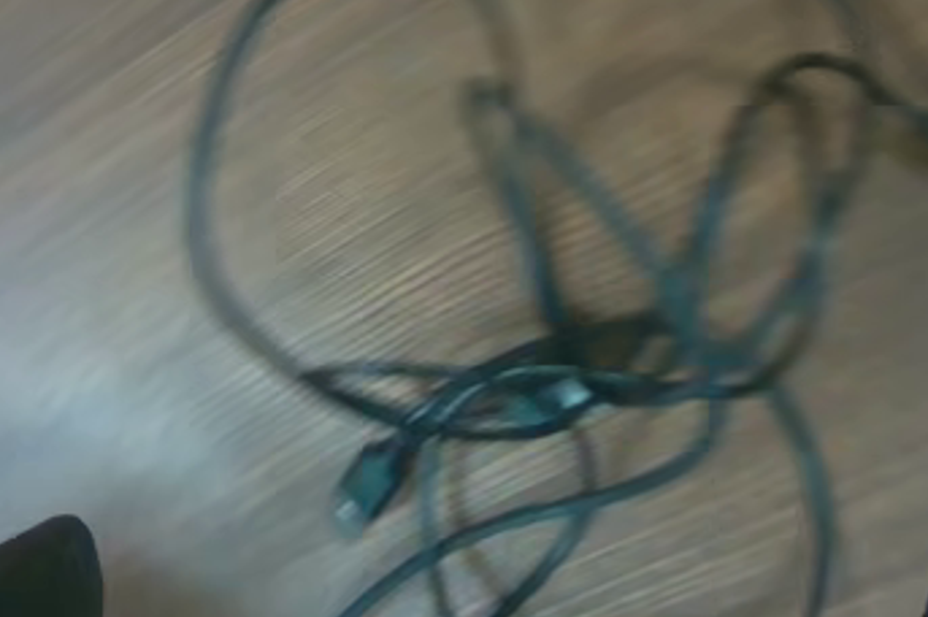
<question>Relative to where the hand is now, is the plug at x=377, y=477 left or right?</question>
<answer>Left</answer>
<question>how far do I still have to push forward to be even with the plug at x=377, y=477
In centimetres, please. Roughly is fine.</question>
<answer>12 centimetres</answer>
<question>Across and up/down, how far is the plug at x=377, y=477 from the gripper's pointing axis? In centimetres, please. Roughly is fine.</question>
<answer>Left: 4 centimetres, down: 9 centimetres</answer>
